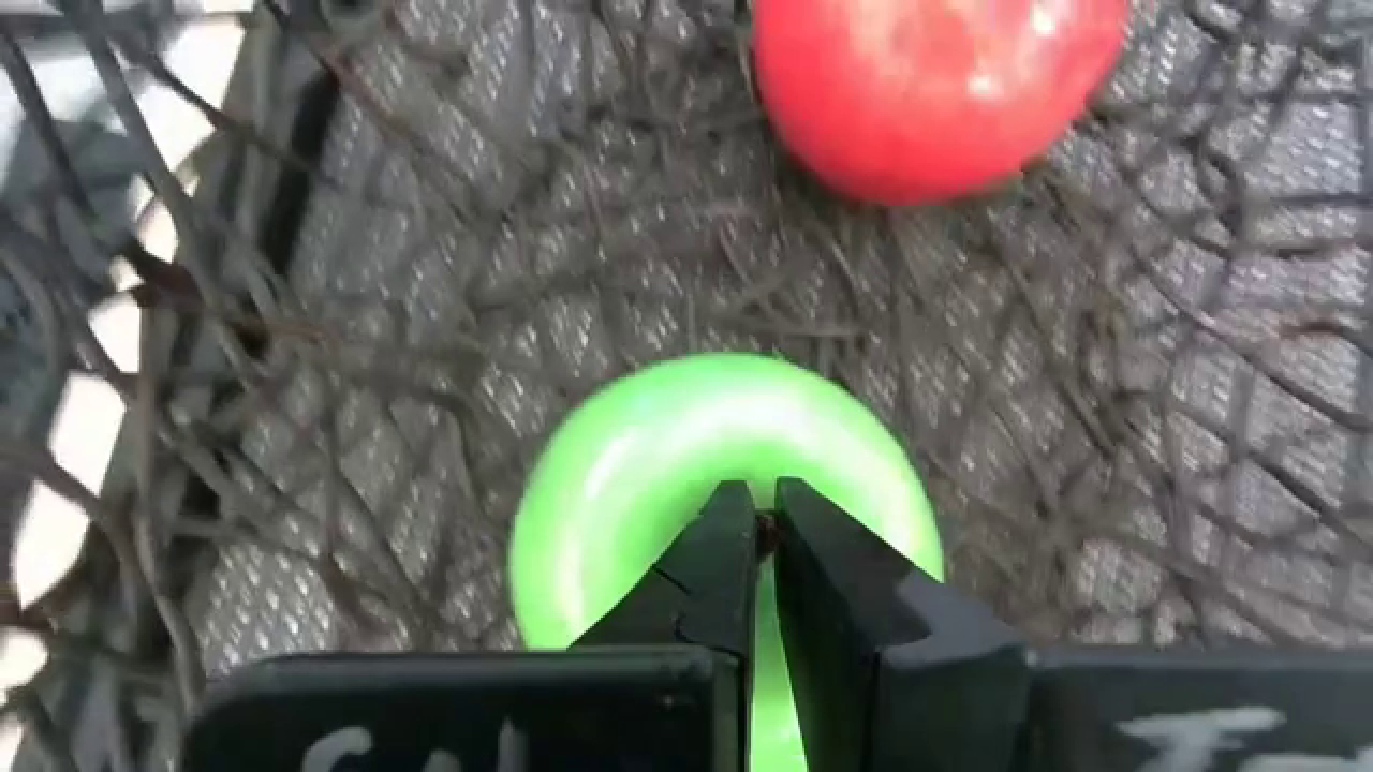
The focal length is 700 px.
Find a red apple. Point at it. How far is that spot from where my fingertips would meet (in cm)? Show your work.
Where the fingertips would meet: at (757, 514), depth ≈ 11.0 cm
Red apple: at (923, 88), depth ≈ 14.1 cm
Forward = object depth − fingertip depth = 14.1 − 11.0 = 3.1 cm
Right of the fingertips ≈ 3.7 cm
Down from the fingertips ≈ -8.1 cm
Distance = √(forward² + right² + down²) = √(3.1² + 3.7² + (-8.1)²) = 9.4 cm
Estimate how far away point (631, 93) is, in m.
0.20
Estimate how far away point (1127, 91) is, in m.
0.23
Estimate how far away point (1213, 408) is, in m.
0.22
